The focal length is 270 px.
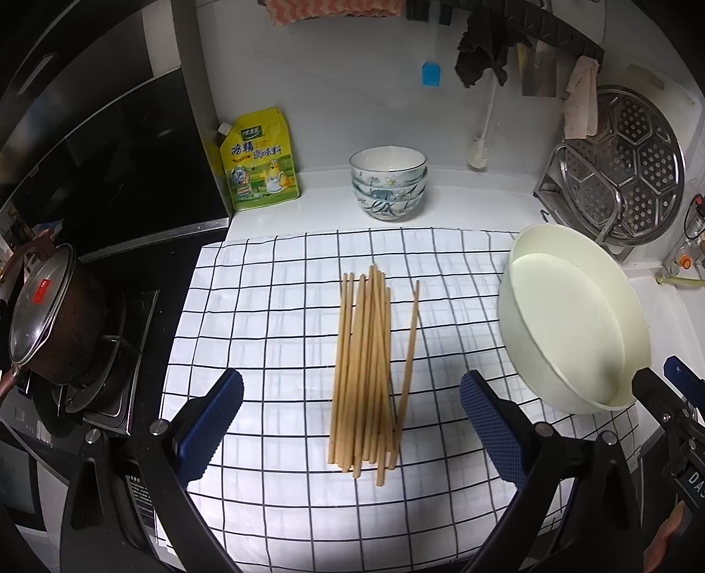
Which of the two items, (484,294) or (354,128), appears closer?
(484,294)

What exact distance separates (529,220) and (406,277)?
1.089ft

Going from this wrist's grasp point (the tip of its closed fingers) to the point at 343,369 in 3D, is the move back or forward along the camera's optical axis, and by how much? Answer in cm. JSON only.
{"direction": "forward", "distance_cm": 16.0}

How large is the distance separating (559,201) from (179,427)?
2.371ft

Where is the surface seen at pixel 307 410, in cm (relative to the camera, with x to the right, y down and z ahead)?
(-4.7, 12.3, 26.7)

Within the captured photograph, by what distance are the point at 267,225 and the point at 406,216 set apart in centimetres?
24.0

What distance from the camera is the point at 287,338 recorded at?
31.6 centimetres

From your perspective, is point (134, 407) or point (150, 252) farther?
point (150, 252)

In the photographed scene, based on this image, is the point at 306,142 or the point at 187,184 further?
the point at 306,142

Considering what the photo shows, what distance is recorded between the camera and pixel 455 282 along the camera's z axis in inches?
14.22

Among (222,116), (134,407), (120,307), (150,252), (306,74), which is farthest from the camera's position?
(150,252)

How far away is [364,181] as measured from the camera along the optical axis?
0.365 m

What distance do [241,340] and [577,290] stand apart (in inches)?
19.92

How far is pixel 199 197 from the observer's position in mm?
392

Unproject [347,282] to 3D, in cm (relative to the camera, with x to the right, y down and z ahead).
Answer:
(-0.5, -1.8, 36.1)

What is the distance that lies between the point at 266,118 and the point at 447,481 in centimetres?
56.6

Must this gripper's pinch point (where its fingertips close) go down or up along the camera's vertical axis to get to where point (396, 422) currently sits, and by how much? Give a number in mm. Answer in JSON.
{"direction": "down", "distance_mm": 98}

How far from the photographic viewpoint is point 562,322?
0.293 metres

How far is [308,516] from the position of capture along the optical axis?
0.652ft

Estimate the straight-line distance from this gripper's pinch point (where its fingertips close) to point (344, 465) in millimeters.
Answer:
166

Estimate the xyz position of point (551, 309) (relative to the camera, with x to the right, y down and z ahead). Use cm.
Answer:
(28.3, 1.9, 30.6)

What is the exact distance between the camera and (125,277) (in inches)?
15.10

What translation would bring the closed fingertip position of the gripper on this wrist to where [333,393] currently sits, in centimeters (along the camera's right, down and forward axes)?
(-2.0, 7.0, 14.5)

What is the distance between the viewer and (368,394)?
274 mm

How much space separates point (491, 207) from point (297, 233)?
37.9 centimetres

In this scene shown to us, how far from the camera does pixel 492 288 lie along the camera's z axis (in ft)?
1.164

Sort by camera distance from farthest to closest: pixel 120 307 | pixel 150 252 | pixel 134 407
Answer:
1. pixel 150 252
2. pixel 120 307
3. pixel 134 407
